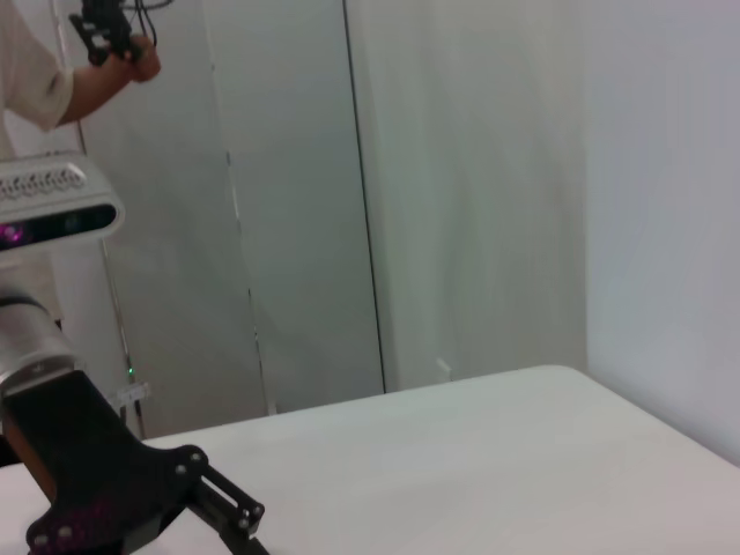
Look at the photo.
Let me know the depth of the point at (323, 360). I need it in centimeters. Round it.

Approx. 212 cm.

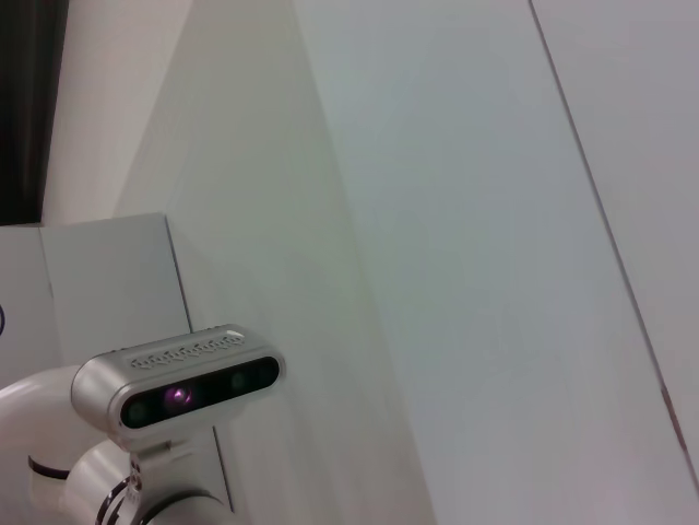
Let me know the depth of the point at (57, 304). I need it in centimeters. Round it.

Approx. 199 cm.

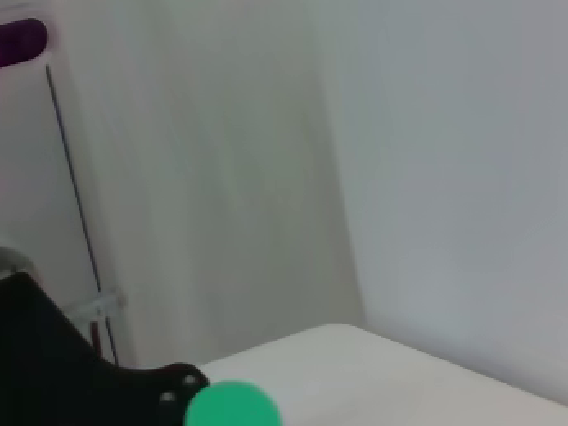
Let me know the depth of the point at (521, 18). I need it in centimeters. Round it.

Approx. 68 cm.

